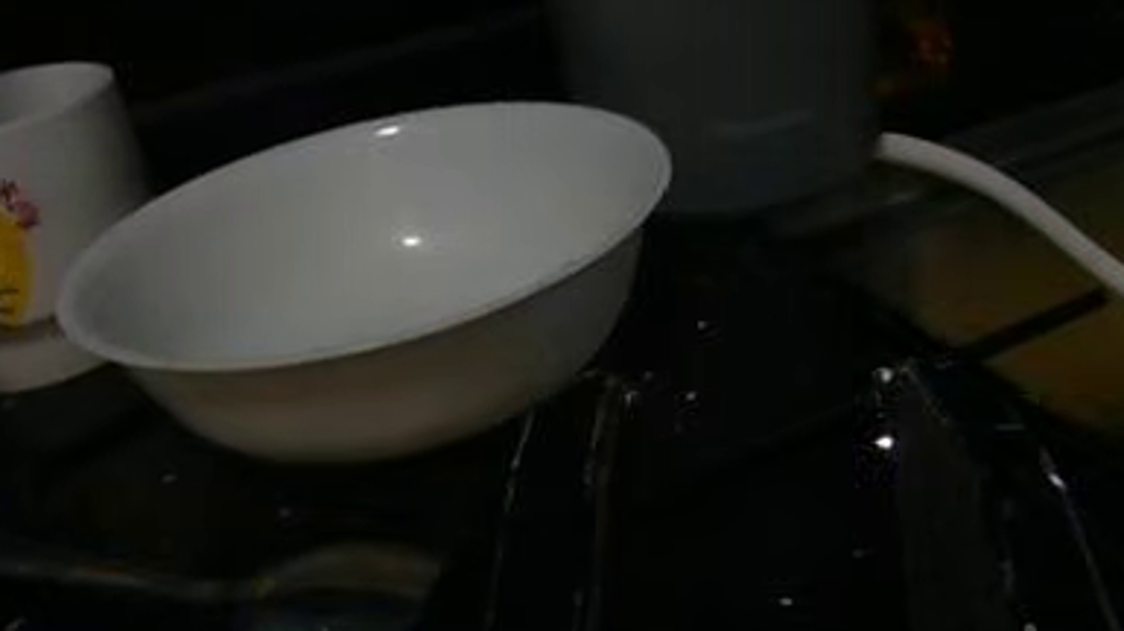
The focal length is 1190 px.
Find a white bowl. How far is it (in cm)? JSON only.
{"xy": [369, 290], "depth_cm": 34.5}
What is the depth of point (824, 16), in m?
0.373
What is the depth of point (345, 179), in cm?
35.7
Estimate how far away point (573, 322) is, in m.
0.276
